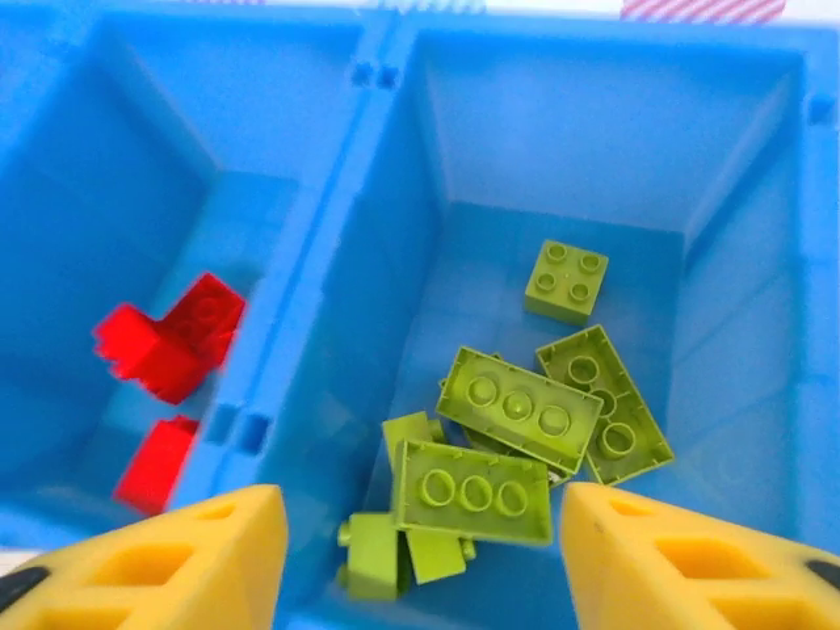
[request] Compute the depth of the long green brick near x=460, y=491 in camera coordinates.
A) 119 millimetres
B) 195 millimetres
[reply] B) 195 millimetres
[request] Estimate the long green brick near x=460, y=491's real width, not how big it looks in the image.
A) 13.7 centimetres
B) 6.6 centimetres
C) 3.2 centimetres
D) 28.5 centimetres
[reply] C) 3.2 centimetres
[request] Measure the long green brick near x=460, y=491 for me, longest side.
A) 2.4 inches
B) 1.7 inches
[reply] A) 2.4 inches
